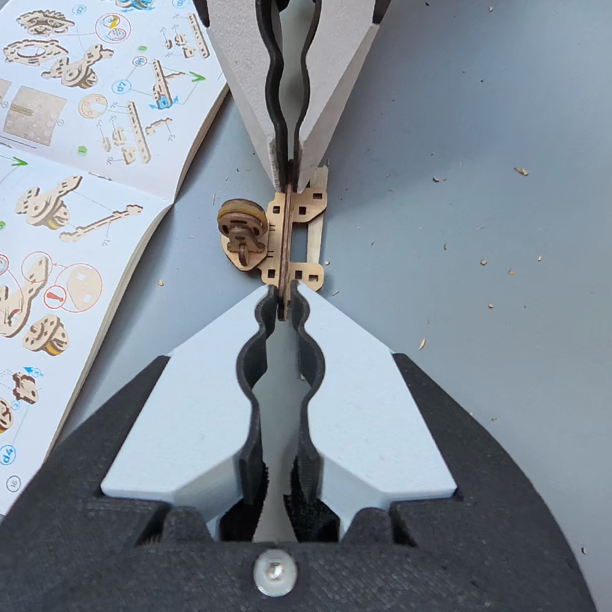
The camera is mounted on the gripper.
From the viewpoint of this photo, point (223, 193) is 18 cm away.
Point (306, 360) has a depth from the camera of 11 cm.
The real-world distance between point (45, 466) and point (223, 193) is approximately 15 cm.
Point (45, 466) has a depth from the camera of 6 cm.
Point (191, 275) sits 17 cm from the camera.
The image puts point (565, 131) at a depth of 19 cm.
The camera is separated from point (504, 388) by 16 cm.
From the lens, point (392, 302) is about 17 cm away.
